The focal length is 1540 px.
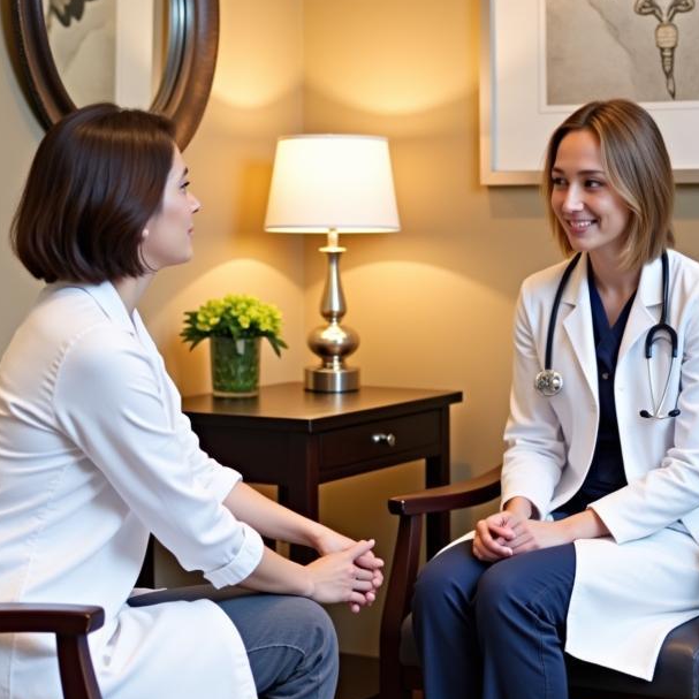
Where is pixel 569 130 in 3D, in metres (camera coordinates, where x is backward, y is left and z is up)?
(-2.70, -0.38, 0.38)

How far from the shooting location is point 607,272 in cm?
275

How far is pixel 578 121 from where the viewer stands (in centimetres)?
269

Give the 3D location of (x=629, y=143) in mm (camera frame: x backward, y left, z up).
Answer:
(-2642, -479, 352)

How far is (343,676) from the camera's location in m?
3.26

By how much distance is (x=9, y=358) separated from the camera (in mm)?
2050

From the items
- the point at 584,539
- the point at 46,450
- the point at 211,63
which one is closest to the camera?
the point at 46,450

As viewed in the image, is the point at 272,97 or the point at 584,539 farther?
the point at 272,97

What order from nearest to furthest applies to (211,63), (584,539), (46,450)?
(46,450) < (584,539) < (211,63)

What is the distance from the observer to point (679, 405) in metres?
2.62

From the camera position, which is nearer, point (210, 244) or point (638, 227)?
point (638, 227)

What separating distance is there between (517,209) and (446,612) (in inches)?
47.1

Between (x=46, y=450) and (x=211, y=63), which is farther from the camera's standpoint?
(x=211, y=63)

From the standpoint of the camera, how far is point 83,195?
2.07m

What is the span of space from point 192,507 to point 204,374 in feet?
4.53

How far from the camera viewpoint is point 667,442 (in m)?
2.65

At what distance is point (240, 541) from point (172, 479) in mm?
153

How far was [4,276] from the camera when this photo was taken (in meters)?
2.80

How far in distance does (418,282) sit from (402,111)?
395 millimetres

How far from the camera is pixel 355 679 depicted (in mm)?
3248

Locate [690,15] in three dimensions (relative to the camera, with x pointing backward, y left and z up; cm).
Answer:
(-318, -70, 68)

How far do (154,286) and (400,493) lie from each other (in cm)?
80

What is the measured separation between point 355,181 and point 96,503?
4.59 feet
